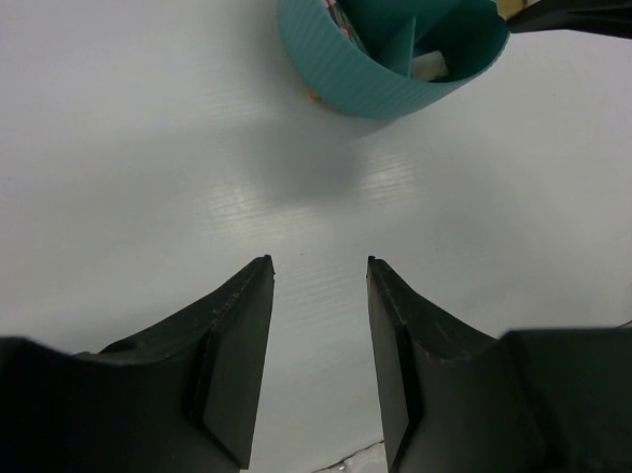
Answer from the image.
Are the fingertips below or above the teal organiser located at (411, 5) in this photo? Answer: below
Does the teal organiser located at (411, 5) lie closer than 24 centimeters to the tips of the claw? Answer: yes
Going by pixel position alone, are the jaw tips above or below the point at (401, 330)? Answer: above
